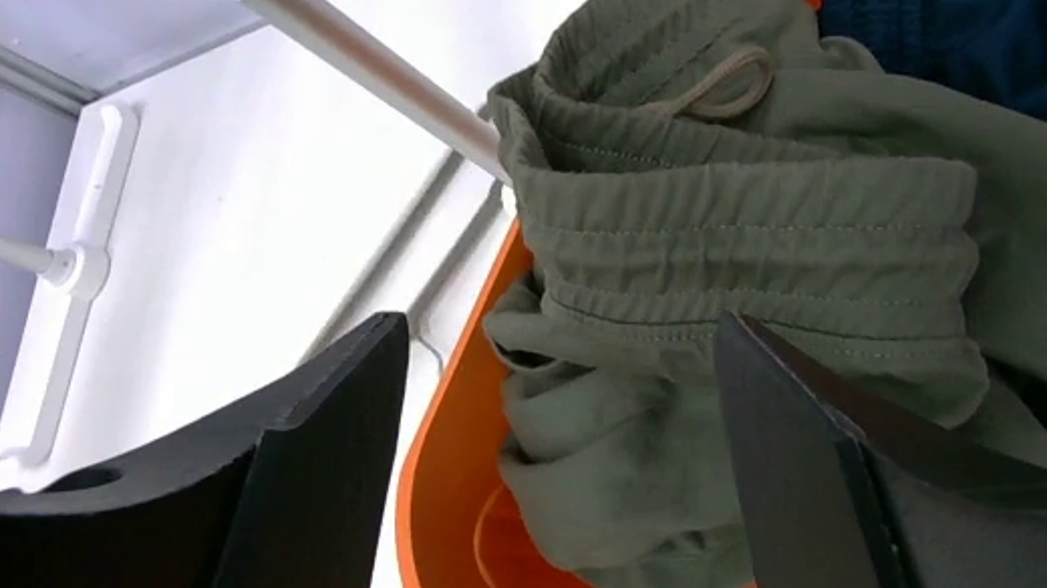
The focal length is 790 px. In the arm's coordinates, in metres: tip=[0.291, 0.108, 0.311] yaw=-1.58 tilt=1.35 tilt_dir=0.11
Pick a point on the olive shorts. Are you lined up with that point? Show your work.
Olive shorts: pixel (762, 202)
Where the gripper would land if lowered vertically: (853, 500)
Offset right in the picture ≈ 0.028 m, ignoring height (the point only appears left of the landing spot because of the viewpoint)
Offset up in the picture ≈ 0.048 m
Picture right, in the arm's axes = (cos(yaw), sin(yaw)) = (cos(-1.58), sin(-1.58)) = (-0.009, -1.000)
Picture up, in the arm's axes = (-sin(yaw), cos(yaw)) = (1.000, -0.009)
Move = offset right × picture right + offset up × picture up = 0.028 × (-0.009, -1.000) + 0.048 × (1.000, -0.009) = (0.048, -0.028) m
Goal = tip + move = (0.291, 0.108) + (0.048, -0.028) = (0.339, 0.080) m
Length of the move = √(0.048² + (-0.028)²) = 0.056 m
Lined up (within 0.02 m)? 0.056 ≥ 0.02, so no
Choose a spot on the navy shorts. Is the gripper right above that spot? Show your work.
Navy shorts: pixel (1003, 3)
Where the gripper would land if lowered vertically: (853, 500)
Offset right in the picture ≈ 0.105 m
Offset up in the picture ≈ 0.148 m
Picture right, in the arm's axes = (cos(yaw), sin(yaw)) = (cos(-1.58), sin(-1.58)) = (-0.009, -1.000)
Picture up, in the arm's axes = (-sin(yaw), cos(yaw)) = (1.000, -0.009)
Move = offset right × picture right + offset up × picture up = 0.105 × (-0.009, -1.000) + 0.148 × (1.000, -0.009) = (0.147, -0.106) m
Goal = tip + move = (0.291, 0.108) + (0.147, -0.106) = (0.438, 0.002) m
Length of the move = √(0.147² + (-0.106)²) = 0.181 m
Lined up (within 0.02 m)? 0.181 ≥ 0.02, so no
